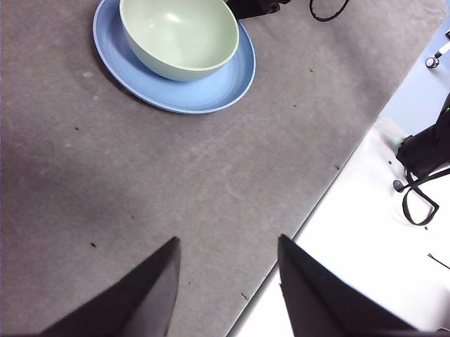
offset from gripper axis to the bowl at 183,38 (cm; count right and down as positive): (-6.3, -8.4)
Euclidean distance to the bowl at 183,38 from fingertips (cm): 37.1
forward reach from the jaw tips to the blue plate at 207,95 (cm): 30.8
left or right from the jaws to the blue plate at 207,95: left
